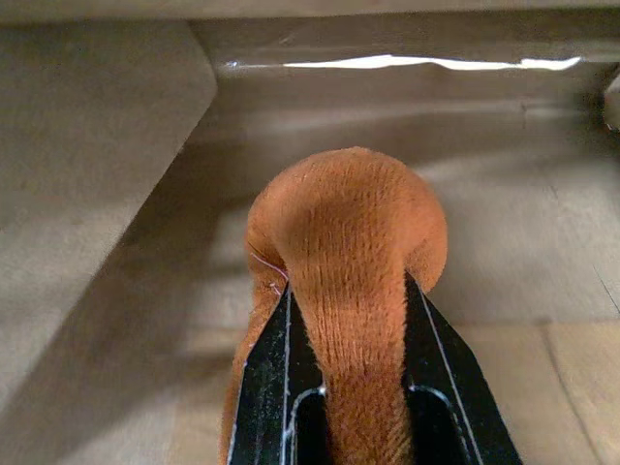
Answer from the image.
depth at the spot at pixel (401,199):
8 centimeters
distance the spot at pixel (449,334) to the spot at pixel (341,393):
2 centimeters
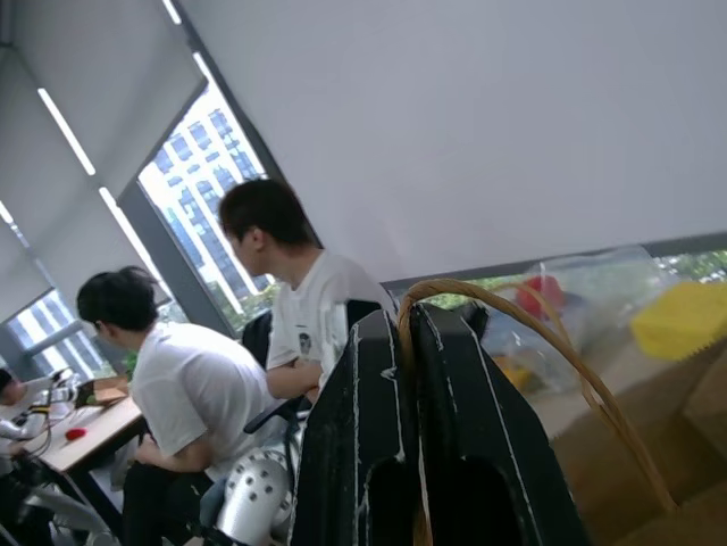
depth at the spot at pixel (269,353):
108 centimeters
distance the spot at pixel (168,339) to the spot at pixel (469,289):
110 centimeters
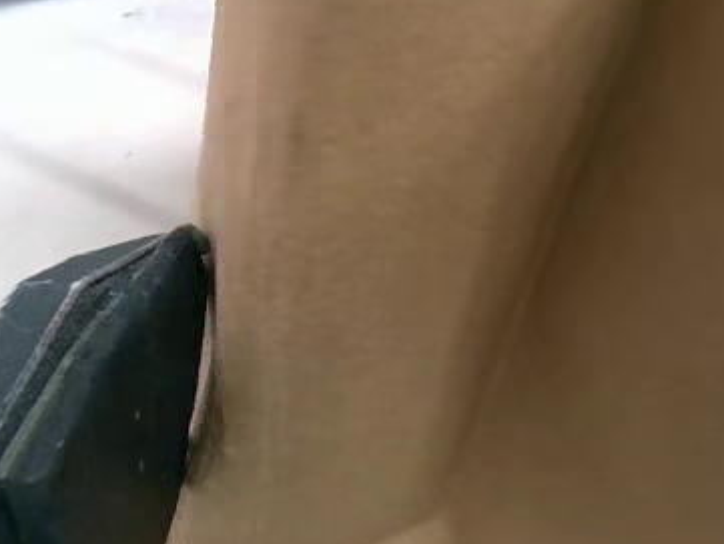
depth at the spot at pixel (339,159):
6 centimeters
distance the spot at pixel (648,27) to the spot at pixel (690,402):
4 centimeters
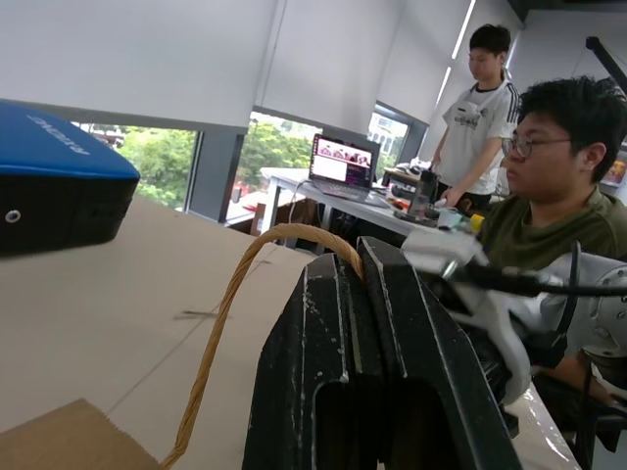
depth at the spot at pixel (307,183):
158 centimeters
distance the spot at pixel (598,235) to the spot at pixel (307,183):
101 centimeters
